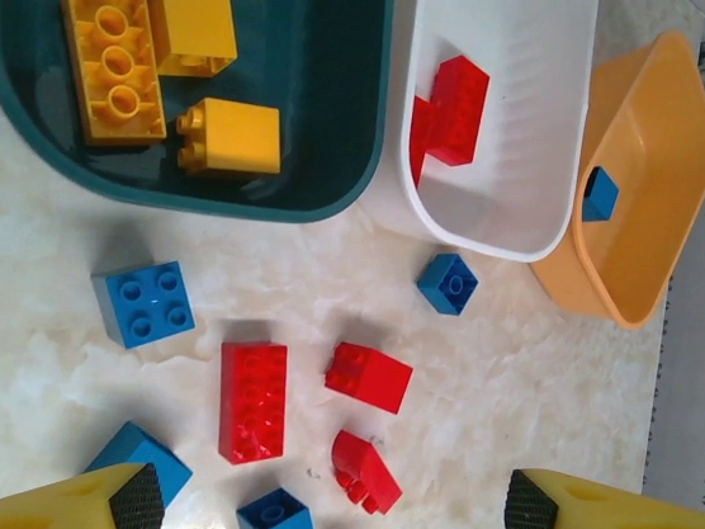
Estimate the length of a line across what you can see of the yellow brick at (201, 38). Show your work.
Actual size ≈ 3.5 cm
Endpoints: (155, 38), (235, 38)
Size in the image = 235 - 155 = 80 px
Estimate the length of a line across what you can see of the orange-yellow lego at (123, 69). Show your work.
Actual size ≈ 3.4 cm
Endpoints: (74, 77), (155, 64)
Size in the image = √((155 - 74)² + (77 - 64)²) = 82 px
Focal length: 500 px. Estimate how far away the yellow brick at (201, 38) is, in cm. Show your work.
Depth = focal length × actual size / size in the image = 500 × 3.5 / 80 = 21.9 cm
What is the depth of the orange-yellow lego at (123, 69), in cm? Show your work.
Depth = focal length × actual size / size in the image = 500 × 3.4 / 82 = 20.7 cm
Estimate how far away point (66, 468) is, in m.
0.236
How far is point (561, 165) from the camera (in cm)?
34.9
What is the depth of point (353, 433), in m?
0.334
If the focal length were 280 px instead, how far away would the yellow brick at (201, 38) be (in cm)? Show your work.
Depth = focal length × actual size / size in the image = 280 × 3.5 / 80 = 12.2 cm
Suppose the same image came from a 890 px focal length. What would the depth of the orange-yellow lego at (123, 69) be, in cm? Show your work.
Depth = focal length × actual size / size in the image = 890 × 3.4 / 82 = 36.9 cm
